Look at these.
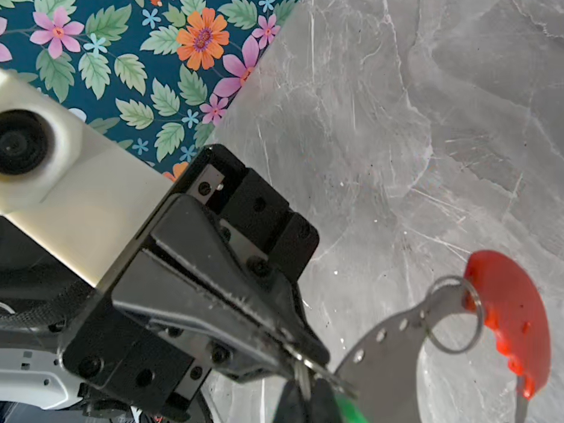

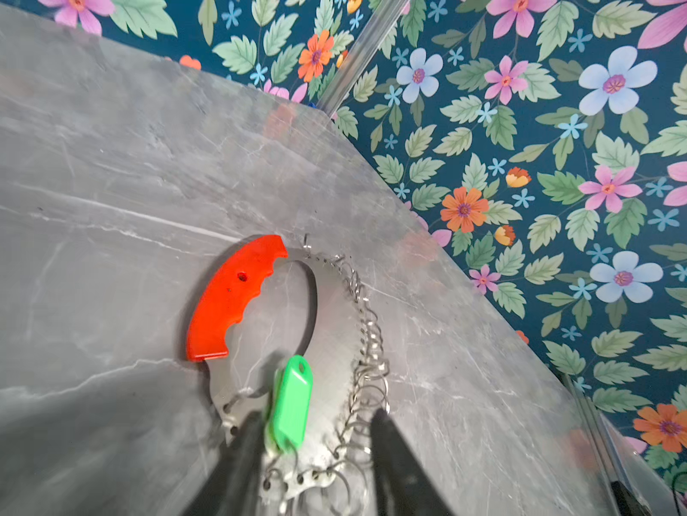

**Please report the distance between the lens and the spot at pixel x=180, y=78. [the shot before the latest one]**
72.7 cm.

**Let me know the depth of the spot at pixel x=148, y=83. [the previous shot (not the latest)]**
70.4 cm.

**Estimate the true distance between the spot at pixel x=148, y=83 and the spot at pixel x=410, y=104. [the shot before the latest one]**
45.8 cm.

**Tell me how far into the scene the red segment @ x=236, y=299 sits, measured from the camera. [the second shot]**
17.2 cm.

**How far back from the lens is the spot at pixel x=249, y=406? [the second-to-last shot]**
50.9 cm.

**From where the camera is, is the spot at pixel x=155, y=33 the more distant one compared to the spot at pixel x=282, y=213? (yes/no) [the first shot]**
Yes.

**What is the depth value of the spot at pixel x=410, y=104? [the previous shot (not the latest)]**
47.8 cm.

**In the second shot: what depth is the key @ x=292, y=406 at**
14.9 cm.

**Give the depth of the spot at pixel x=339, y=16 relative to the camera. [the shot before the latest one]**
60.3 cm.

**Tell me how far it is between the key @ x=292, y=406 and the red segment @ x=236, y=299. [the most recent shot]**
6.7 cm.

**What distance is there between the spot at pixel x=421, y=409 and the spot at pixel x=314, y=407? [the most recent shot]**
11.1 cm.

